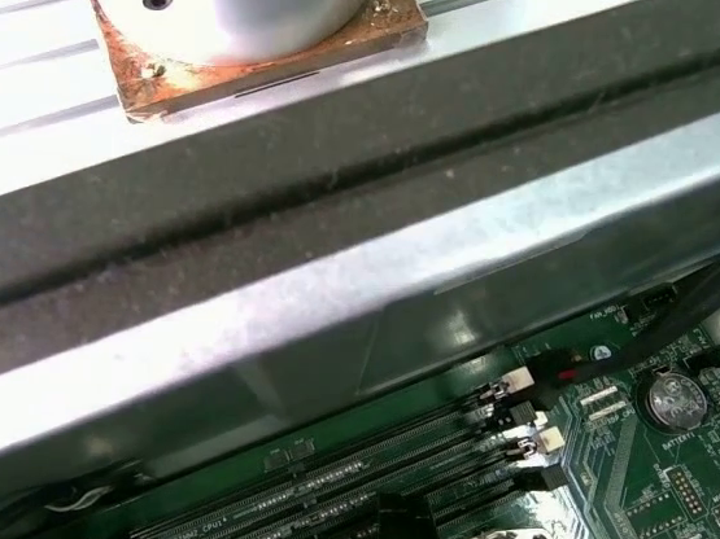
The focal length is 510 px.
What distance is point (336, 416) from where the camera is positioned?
17.8 cm

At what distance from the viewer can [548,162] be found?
4.3 cm

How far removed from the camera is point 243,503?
0.539 feet

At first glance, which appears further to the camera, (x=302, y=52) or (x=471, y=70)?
(x=302, y=52)

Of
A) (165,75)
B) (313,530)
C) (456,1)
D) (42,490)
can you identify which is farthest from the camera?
(456,1)

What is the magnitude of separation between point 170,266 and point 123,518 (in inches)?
6.33

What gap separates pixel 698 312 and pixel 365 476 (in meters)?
0.109

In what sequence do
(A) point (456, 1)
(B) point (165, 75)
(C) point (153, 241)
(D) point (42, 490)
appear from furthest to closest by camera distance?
(A) point (456, 1) → (B) point (165, 75) → (D) point (42, 490) → (C) point (153, 241)

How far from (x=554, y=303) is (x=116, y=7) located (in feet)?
0.775

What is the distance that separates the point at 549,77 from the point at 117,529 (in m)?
0.180

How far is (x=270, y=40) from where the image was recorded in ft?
0.802

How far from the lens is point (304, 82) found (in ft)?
0.855

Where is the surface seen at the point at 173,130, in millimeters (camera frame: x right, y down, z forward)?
(-90, -67, 246)

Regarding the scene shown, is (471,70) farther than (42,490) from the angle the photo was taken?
No

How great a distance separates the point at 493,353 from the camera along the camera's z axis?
190 mm

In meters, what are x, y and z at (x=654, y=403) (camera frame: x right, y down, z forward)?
(0.103, 0.047, 0.181)

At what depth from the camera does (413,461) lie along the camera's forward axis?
0.564 ft

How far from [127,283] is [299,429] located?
5.91 inches

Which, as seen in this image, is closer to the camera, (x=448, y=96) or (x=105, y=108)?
(x=448, y=96)

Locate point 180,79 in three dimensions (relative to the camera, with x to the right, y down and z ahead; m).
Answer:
(-0.086, -0.091, 0.245)

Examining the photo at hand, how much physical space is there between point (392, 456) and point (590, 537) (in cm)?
7.0

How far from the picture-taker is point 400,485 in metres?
0.169

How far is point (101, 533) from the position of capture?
0.159m
